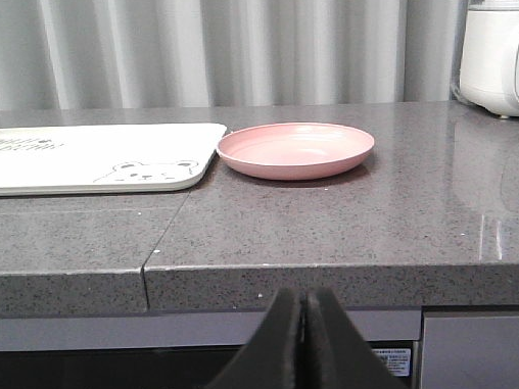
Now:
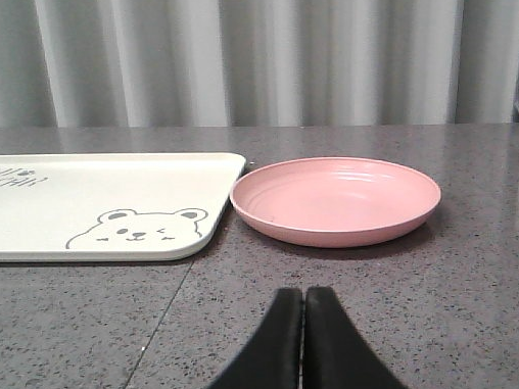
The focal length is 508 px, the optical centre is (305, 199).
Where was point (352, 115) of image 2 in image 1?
[316, 97]
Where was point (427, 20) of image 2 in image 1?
[376, 16]
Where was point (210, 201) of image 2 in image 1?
[200, 155]
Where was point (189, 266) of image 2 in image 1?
[187, 194]
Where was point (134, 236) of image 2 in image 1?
[143, 177]
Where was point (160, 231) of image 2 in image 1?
[163, 174]
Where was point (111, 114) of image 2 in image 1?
[107, 99]
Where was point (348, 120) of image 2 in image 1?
[313, 101]
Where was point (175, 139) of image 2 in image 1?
[165, 117]
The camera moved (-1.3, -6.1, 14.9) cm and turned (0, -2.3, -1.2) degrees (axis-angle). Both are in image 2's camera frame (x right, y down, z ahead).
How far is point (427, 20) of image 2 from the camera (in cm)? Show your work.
In image 1: (376, 16)
Lens distortion: small
Corrected for the turn = (376, 16) rotated by (0, 2.3, 1.2) degrees = (401, 17)
Parallax in x = 401 − 427 = -26 px
Pixels from centre = 401 − 305 = 96 px
Depth = (focal length × move right − pixels from centre × move ahead) ÷ parallax = (508 × (-1.3) − 96 × 14.9) ÷ (-26) = (-660.4 − 1430.4) ÷ (-26) = -2090.8 ÷ (-26) = 80.4 cm
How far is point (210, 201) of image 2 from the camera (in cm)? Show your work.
In image 1: (200, 155)
Lens distortion: small
Corrected for the turn = (200, 155) rotated by (0, 2.3, 1.2) degrees = (222, 153)
Parallax in y = 153 − 201 = -48 px
Pixels from centre = 153 − 199 = -46 px
Depth = (focal length × move down − pixels from centre × move ahead) ÷ parallax = (508 × (-6.1) − (-46) × 14.9) ÷ (-48) = (-3098.8 − (-685.4)) ÷ (-48) = -2413.4 ÷ (-48) = 50.3 cm
